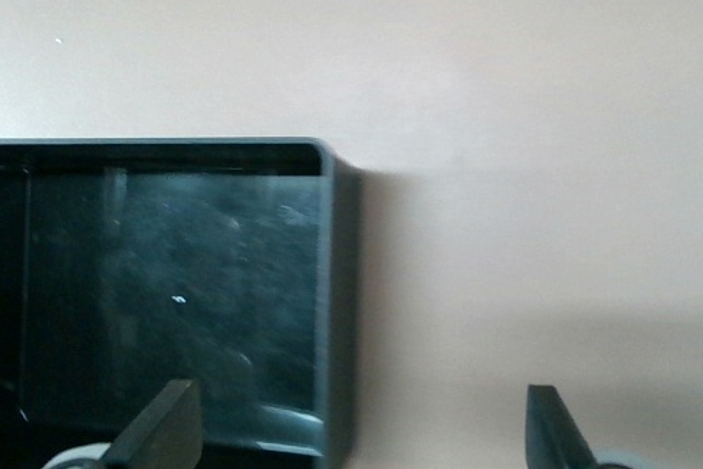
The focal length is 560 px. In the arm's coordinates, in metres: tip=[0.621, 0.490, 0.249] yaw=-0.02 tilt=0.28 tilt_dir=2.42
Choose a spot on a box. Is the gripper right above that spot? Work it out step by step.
Box: at (112, 268)
Going straight down, the gripper lands at: (462, 297)
Error right in the image ~ -0.287 m
Error up in the image ~ 0.020 m
Image right, in the arm's axes = (cos(yaw), sin(yaw)) = (cos(-0.02), sin(-0.02)) = (1.000, -0.020)
Image up, in the arm's axes = (-sin(yaw), cos(yaw)) = (0.020, 1.000)
Move = error right * image right + error up * image up = -0.287 * (1.000, -0.020) + 0.020 * (0.020, 1.000) = (-0.287, 0.026) m
Target = tip + move = (0.621, 0.490) + (-0.287, 0.026) = (0.334, 0.516) m
Length of the move = sqrt((-0.287)**2 + 0.026**2) = 0.288 m
Lined up (within 0.02 m)? 0.288 >= 0.02, so no
